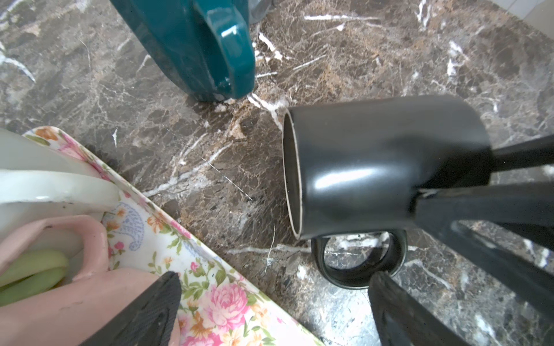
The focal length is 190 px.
Operator: After exchanging the two side halves of this picture, would the left half contain the black mug @ column 366, row 152?
(A) no (B) yes
Robot: B
Operator: In a 180-degree rotated copy of this photo, is the gripper to the right of the black mug @ column 366, row 152?
(A) yes (B) no
Robot: A
